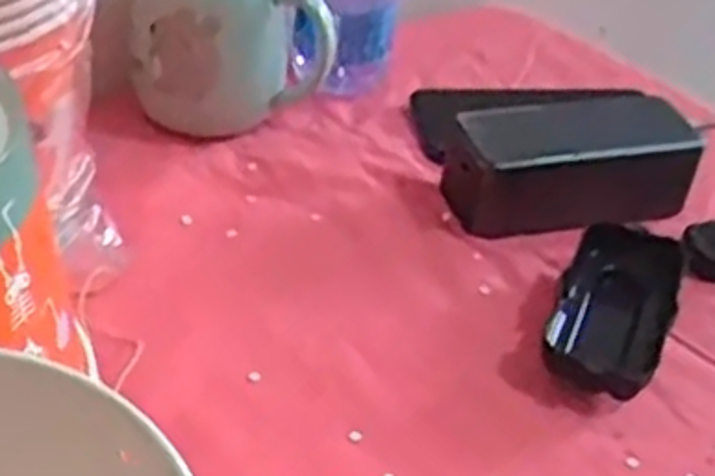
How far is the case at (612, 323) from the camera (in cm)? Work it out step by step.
Edge pixels: (643, 228), (588, 391)
Physical size ≈ 8.3 cm
Size in the image = √((643 - 588)² + (391 - 228)²) = 172 px
Focal length ≈ 1100 px
Distance = focal length · physical size / size in the image = 1100 · 8.3 / 172 = 53.1 cm
